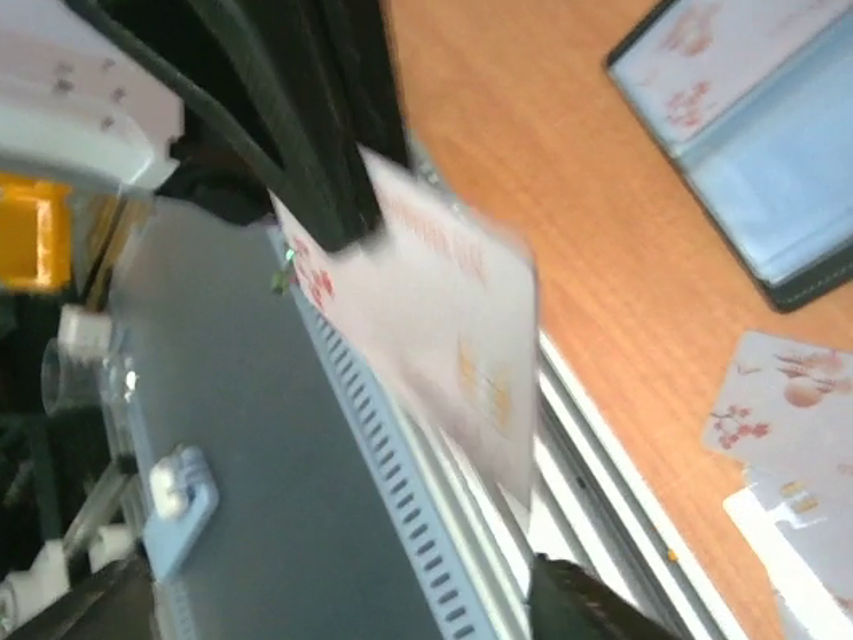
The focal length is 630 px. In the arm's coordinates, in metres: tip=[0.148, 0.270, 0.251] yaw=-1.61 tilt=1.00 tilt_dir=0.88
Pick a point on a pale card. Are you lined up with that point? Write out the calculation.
Pale card: at (781, 417)
Spot straight below the gripper: (821, 490)
Error right in the picture: about -0.011 m
Error up in the picture: about 0.029 m
Picture right, in the arm's axes = (cos(yaw), sin(yaw)) = (cos(-1.61), sin(-1.61)) = (-0.039, -0.999)
Picture up, in the arm's axes = (-sin(yaw), cos(yaw)) = (0.999, -0.039)
Move = error right * picture right + error up * picture up = -0.011 * (-0.039, -0.999) + 0.029 * (0.999, -0.039) = (0.029, 0.010) m
New position = tip + move = (0.148, 0.270) + (0.029, 0.010) = (0.177, 0.280) m
Length of the move = sqrt(0.029^2 + 0.010^2) = 0.031 m
Lined up (within 0.02 m)? 0.031 >= 0.02, so no
